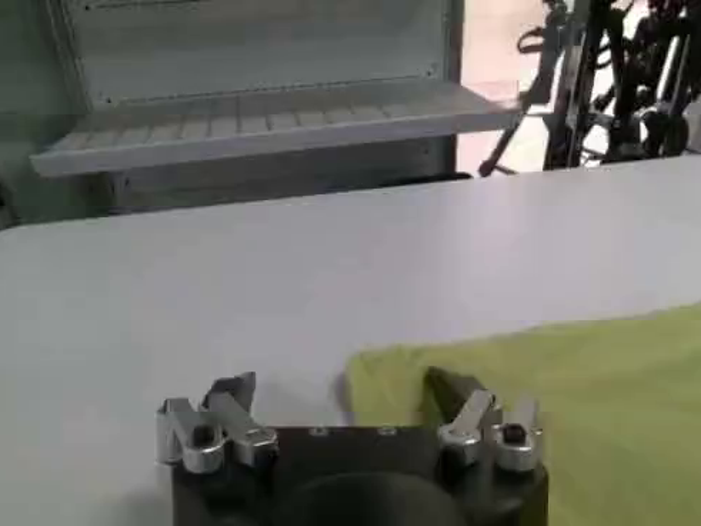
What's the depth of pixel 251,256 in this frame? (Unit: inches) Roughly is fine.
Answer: 13 inches
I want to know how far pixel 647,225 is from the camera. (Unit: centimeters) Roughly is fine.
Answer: 37 centimeters
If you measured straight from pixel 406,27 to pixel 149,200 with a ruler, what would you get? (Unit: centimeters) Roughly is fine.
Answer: 77 centimeters
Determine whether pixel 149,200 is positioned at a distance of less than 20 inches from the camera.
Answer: No
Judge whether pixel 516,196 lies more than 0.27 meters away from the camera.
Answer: Yes
